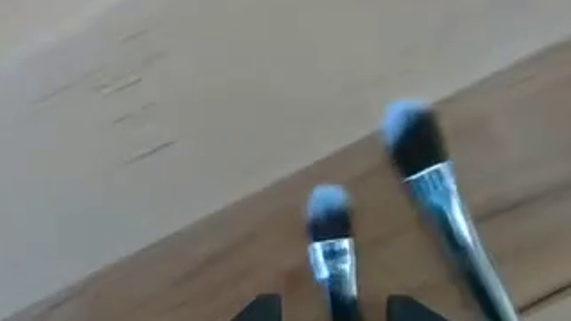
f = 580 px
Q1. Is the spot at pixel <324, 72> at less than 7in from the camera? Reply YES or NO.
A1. YES

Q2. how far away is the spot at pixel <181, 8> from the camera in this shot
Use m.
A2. Approximately 0.114m

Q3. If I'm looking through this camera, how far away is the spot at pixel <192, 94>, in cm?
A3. Approximately 11.3cm

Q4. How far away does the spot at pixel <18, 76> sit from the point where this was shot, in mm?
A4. Approximately 115mm

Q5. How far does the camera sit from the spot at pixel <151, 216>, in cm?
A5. Approximately 11.2cm

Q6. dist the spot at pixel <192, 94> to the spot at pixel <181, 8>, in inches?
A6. Approximately 0.6in

